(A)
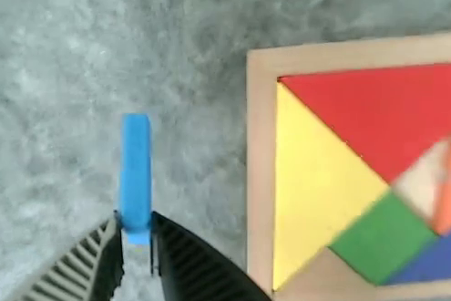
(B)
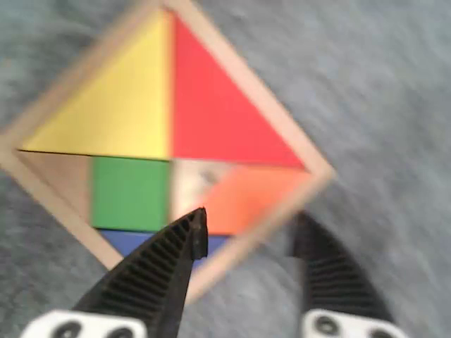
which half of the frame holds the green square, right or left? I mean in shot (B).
left
